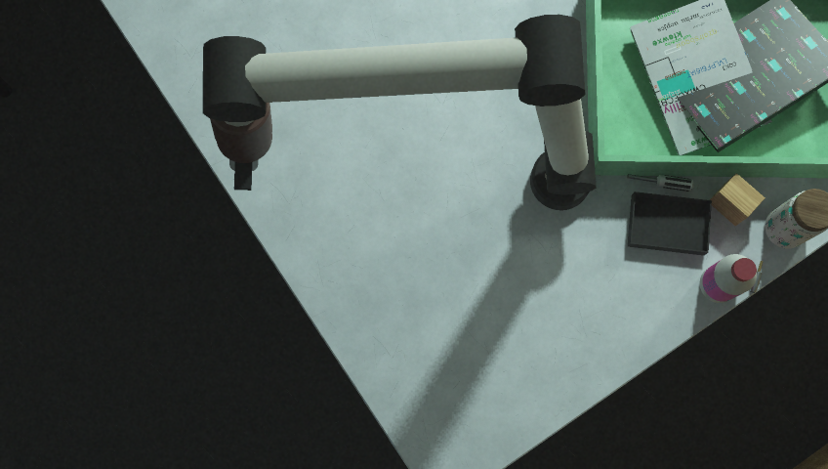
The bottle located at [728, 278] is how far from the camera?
4.7 feet
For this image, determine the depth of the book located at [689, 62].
5.1 feet
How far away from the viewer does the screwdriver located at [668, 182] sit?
5.1 feet
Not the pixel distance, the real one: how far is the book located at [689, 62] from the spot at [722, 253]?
0.9 feet
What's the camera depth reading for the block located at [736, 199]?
4.9 feet
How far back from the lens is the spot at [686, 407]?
7.0 feet
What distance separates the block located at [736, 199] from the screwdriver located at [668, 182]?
0.3 feet
